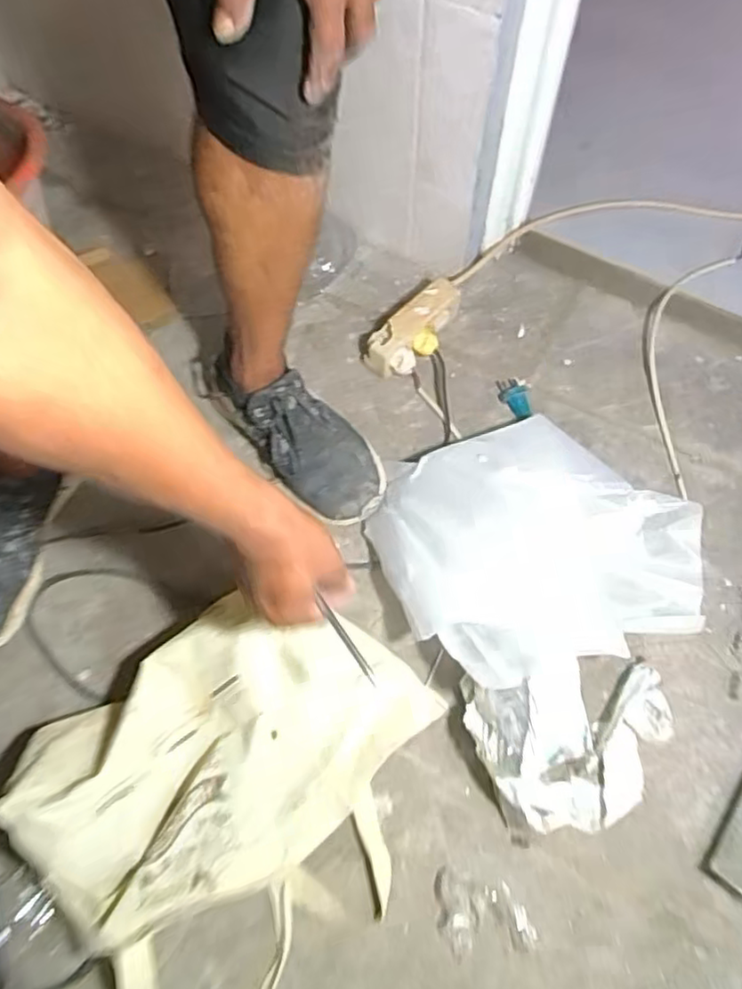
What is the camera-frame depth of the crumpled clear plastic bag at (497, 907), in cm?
59.6
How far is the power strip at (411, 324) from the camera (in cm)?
90.1
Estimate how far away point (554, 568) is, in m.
0.684
